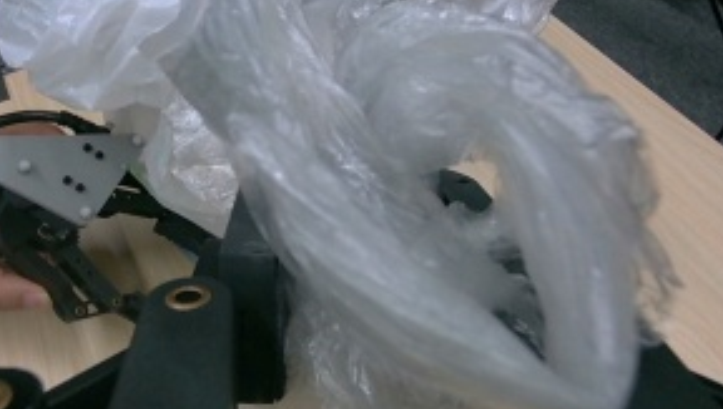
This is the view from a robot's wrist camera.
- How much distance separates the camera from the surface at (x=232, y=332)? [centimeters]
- I'd say 6.5 centimetres.
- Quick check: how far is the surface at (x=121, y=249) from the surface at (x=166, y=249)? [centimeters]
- I'd say 3.4 centimetres.
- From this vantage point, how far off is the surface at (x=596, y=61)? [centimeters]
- I'd estimate 54.5 centimetres.
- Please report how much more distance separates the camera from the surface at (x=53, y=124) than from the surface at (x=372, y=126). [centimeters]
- Estimated 20.1 centimetres.
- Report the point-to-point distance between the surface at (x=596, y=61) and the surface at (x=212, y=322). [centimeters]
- Roughly 55.9 centimetres.
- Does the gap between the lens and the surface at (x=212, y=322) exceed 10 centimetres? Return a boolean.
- false
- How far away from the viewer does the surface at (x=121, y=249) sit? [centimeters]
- Depth: 39.1 centimetres.
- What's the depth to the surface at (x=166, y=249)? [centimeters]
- 39.4 centimetres from the camera.
